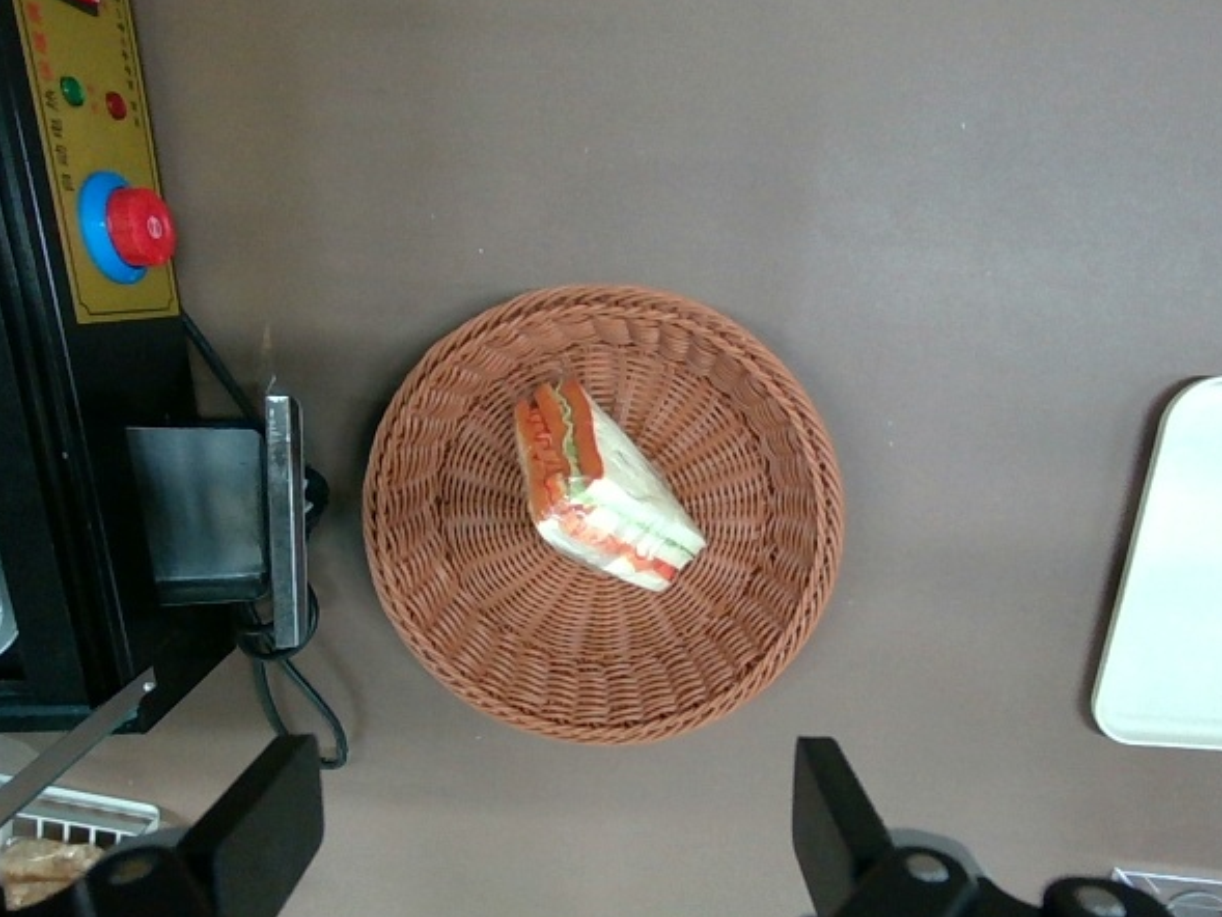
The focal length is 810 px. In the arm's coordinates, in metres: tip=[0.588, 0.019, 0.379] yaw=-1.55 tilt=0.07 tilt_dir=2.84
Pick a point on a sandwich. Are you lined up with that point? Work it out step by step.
Sandwich: at (602, 486)
Going straight down, the gripper lands at: (607, 481)
Error right in the image ~ -0.003 m
Error up in the image ~ -0.002 m
Image right, in the arm's axes = (cos(yaw), sin(yaw)) = (cos(-1.55), sin(-1.55)) = (0.021, -1.000)
Image up, in the arm's axes = (-sin(yaw), cos(yaw)) = (1.000, 0.021)
Move = error right * image right + error up * image up = -0.003 * (0.021, -1.000) + (-0.002) * (1.000, 0.021) = (-0.002, 0.003) m
Target = tip + move = (0.588, 0.019) + (-0.002, 0.003) = (0.586, 0.022) m
Distance to move = sqrt((-0.002)**2 + 0.003**2) = 0.004 m
Lined up (within 0.02 m)? 0.004 < 0.02, so yes
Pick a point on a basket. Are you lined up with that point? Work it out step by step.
Basket: at (422, 606)
Going straight down, the gripper lands at: (607, 481)
Error right in the image ~ -0.125 m
Error up in the image ~ -0.104 m
Image right, in the arm's axes = (cos(yaw), sin(yaw)) = (cos(-1.55), sin(-1.55)) = (0.021, -1.000)
Image up, in the arm's axes = (-sin(yaw), cos(yaw)) = (1.000, 0.021)
Move = error right * image right + error up * image up = -0.125 * (0.021, -1.000) + (-0.104) * (1.000, 0.021) = (-0.107, 0.123) m
Target = tip + move = (0.588, 0.019) + (-0.107, 0.123) = (0.481, 0.142) m
Distance to move = sqrt((-0.107)**2 + 0.123**2) = 0.163 m
Lined up (within 0.02 m)? 0.163 >= 0.02, so no
